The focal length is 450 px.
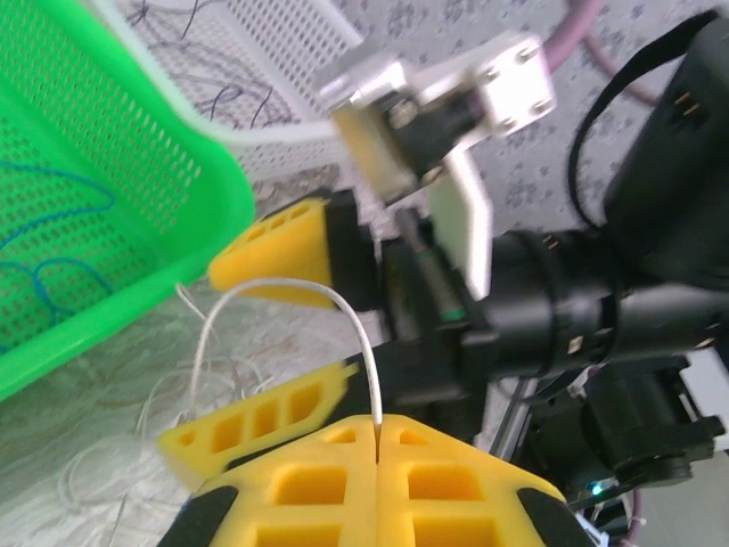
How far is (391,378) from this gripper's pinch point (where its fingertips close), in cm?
2.0

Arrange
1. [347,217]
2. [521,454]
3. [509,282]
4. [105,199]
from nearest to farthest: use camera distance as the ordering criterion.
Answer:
[509,282]
[347,217]
[105,199]
[521,454]

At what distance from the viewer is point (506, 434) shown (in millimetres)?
414

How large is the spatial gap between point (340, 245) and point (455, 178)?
9.1cm

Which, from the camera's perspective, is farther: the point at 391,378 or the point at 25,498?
the point at 25,498

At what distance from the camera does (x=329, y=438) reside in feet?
0.26

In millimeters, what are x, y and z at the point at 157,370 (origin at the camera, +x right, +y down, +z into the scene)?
(-140, 64, 294)

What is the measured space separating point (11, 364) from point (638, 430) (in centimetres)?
36.7

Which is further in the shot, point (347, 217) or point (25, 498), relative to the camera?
point (25, 498)

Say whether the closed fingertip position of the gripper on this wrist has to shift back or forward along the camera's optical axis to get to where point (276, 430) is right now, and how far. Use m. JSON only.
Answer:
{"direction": "forward", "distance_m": 0.019}

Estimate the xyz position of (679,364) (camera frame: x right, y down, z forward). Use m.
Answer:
(0.223, 0.065, 0.319)

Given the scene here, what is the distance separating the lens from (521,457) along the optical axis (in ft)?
1.31

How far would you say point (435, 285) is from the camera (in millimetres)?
138

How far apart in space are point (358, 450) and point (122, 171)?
327 millimetres

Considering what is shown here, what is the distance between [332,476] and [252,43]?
581mm

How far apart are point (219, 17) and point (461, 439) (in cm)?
58.7

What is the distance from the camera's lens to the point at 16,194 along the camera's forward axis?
0.999 ft

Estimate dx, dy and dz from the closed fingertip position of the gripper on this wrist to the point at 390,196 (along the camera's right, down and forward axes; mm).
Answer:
(4, -57, 36)

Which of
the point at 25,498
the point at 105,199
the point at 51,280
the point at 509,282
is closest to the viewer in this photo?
the point at 509,282

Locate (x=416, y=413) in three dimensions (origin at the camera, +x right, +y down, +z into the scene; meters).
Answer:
(0.011, 0.033, 0.108)

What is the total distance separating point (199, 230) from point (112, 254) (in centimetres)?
7.1

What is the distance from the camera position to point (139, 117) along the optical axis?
0.30 metres

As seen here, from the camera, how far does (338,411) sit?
0.352 feet

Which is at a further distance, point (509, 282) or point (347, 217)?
point (347, 217)

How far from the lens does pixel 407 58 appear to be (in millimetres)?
636

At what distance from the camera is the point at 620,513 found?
42.4 cm

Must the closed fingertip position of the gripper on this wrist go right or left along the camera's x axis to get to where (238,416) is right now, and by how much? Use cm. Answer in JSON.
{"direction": "left", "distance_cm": 3.7}
